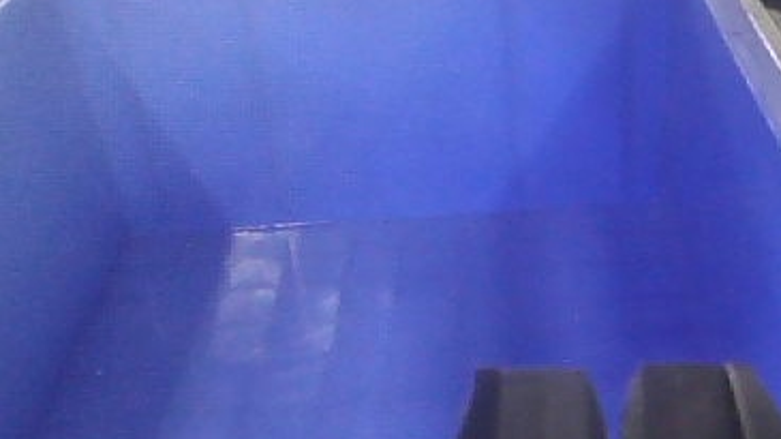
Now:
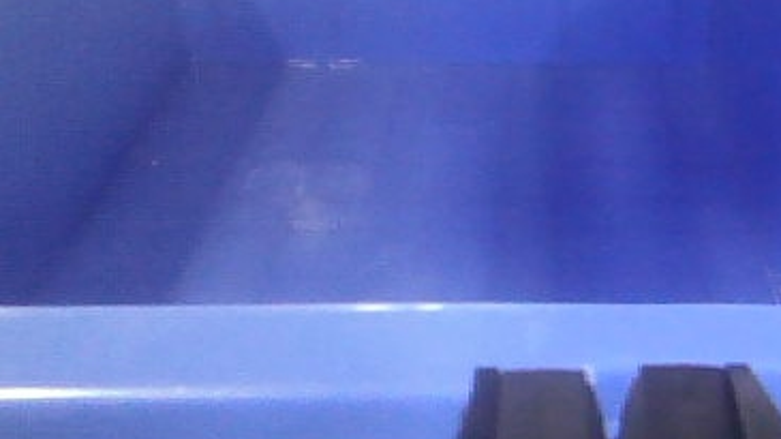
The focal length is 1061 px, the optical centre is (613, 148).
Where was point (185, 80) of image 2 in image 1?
[129, 262]
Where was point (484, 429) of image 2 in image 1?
on the gripper
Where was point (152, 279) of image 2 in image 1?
out of view
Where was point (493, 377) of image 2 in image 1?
on the gripper
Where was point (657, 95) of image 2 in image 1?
[613, 242]
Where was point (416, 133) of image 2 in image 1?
[369, 310]
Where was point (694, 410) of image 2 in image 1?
on the gripper
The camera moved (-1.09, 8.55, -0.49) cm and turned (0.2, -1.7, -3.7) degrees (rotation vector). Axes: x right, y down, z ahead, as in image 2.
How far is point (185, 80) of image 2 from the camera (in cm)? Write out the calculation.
Match in image 1: (129, 262)
Lens distortion: small
With the camera's turn undone = (129, 262) rotated by (-0.2, 1.7, 3.7) degrees = (160, 234)
Disparity in y = 234 - 80 = 154 px
Pixels from centre = 234 - 148 = 86 px
Depth = (focal length * move down - pixels from centre * move ahead) / disparity = (1061 * 8.55 - 86 * (-0.49)) / 154 = (9071.55 - (-42.14)) / 154 = 9113.69 / 154 = 59.2 cm
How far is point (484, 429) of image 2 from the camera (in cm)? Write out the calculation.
Match in image 1: it moves with the camera, so can't triangulate
Depth: about 9.7 cm
